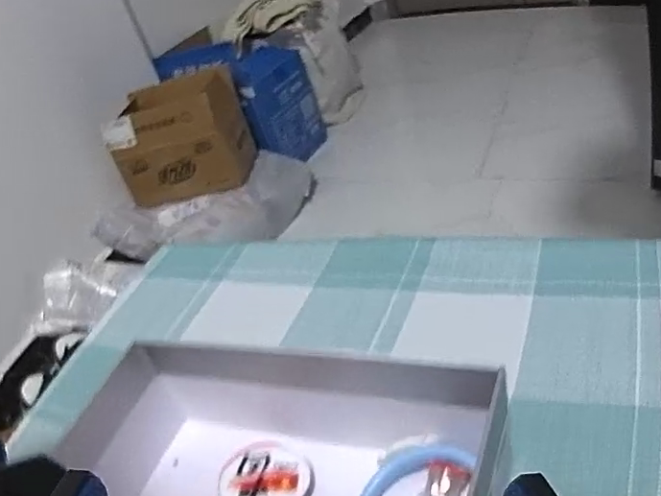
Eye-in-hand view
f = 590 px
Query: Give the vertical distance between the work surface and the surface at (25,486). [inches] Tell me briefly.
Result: Relative to the work surface, the height of the surface at (25,486) is 4.6 in.
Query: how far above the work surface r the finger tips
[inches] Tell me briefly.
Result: The tool tip's height over the work surface is 4.5 in.
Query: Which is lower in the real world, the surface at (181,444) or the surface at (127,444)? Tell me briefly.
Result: Of the surface at (181,444) and the surface at (127,444), the surface at (181,444) is lower.
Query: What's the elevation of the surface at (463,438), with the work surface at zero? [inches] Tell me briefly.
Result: The surface at (463,438) is 0.7 in above the work surface.
